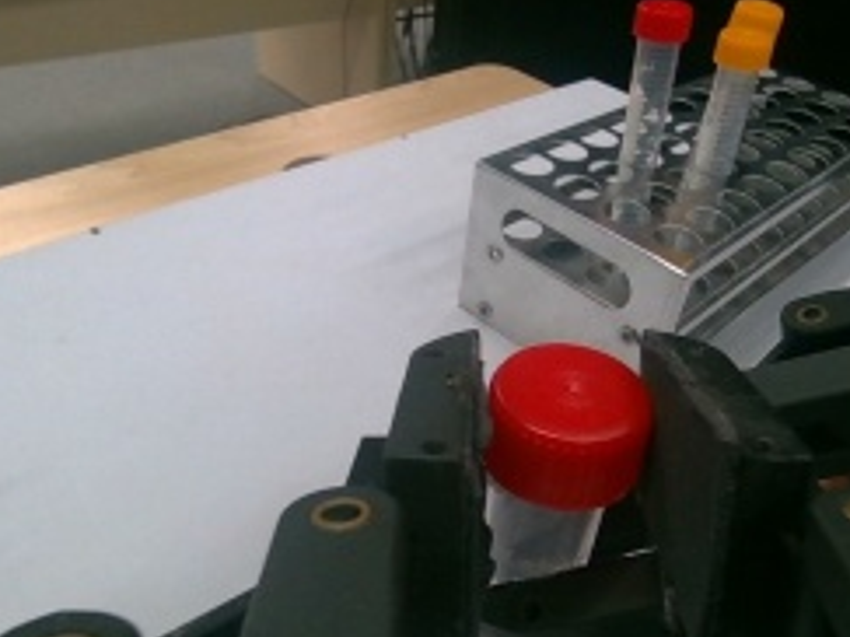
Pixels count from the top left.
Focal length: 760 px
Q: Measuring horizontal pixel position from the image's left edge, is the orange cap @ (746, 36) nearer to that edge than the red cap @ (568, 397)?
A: no
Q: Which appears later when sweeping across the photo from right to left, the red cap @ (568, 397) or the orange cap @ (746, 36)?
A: the red cap
